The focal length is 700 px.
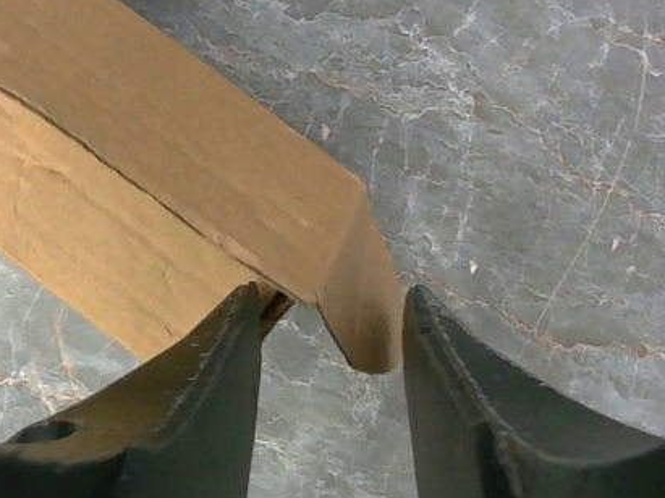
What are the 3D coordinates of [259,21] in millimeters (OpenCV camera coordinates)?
(-26, -81, 246)

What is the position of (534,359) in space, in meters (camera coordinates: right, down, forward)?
(0.076, 0.041, 0.262)

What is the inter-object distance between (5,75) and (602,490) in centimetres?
12.1

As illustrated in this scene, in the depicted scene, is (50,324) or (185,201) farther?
(50,324)

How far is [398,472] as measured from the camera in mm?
256

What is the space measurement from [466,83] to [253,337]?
164 millimetres

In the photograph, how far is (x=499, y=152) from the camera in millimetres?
259

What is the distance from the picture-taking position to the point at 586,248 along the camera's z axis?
26.5cm

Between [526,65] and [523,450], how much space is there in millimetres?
222

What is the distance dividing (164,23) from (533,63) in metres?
0.14

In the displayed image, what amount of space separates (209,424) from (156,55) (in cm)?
8.4

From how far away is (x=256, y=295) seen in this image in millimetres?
138

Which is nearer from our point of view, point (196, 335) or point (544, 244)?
point (196, 335)

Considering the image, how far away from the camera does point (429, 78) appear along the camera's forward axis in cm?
25.5

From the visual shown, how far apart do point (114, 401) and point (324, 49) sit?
188mm

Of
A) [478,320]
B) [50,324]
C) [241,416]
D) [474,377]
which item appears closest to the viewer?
[474,377]

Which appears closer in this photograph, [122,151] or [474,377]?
[474,377]

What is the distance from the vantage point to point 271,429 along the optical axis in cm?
24.9

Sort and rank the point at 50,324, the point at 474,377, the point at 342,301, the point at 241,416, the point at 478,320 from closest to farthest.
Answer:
the point at 474,377 → the point at 241,416 → the point at 342,301 → the point at 50,324 → the point at 478,320

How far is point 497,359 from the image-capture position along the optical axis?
10.3 cm

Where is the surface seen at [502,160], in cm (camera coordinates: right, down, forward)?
(6.3, -3.3, 25.9)

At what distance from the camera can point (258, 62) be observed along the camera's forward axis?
0.25 m

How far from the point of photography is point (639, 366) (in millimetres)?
269
